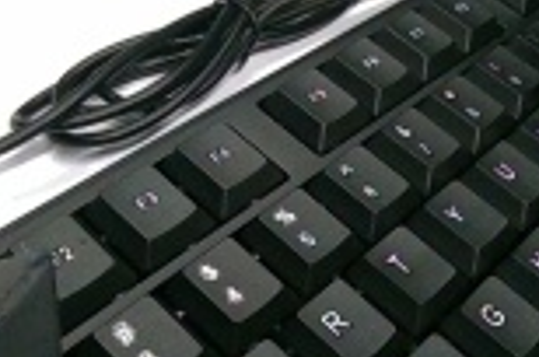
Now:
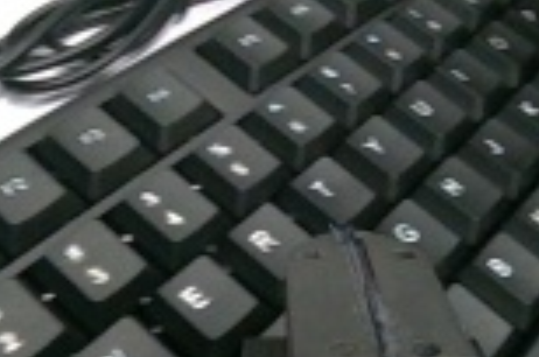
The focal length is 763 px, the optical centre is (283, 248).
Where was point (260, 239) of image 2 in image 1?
[331, 321]
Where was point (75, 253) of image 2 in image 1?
[125, 334]
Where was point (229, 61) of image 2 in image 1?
[295, 117]
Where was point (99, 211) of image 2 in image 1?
[152, 285]
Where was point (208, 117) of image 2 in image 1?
[273, 179]
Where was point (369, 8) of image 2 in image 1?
[444, 61]
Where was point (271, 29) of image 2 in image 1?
[340, 82]
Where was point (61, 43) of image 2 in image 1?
[115, 94]
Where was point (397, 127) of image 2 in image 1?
[478, 193]
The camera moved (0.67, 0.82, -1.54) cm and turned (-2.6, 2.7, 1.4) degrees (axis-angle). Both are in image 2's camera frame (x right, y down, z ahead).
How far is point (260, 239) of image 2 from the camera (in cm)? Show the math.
Same point in image 1: (331, 321)
Lens distortion: small
With the camera's turn undone = (331, 321) rotated by (2.6, -2.7, -1.4) degrees = (296, 285)
Parallax in y = 285 − 239 = 46 px
Pixels from centre = 285 − 248 = 37 px
Depth = (focal length × move down − pixels from centre × move ahead) ÷ parallax = (763 × 0.82 − 37 × (-1.54)) ÷ 46 = (625.66 − (-56.98)) ÷ 46 = 682.64 ÷ 46 = 14.8 cm
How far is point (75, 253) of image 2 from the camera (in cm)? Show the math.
Same point in image 1: (125, 334)
Lens distortion: small
With the camera's turn undone = (125, 334) rotated by (2.6, -2.7, -1.4) degrees = (90, 304)
Parallax in y = 304 − 253 = 51 px
Pixels from centre = 304 − 248 = 56 px
Depth = (focal length × move down − pixels from centre × move ahead) ÷ parallax = (763 × 0.82 − 56 × (-1.54)) ÷ 51 = (625.66 − (-86.24)) ÷ 51 = 711.9 ÷ 51 = 14.0 cm
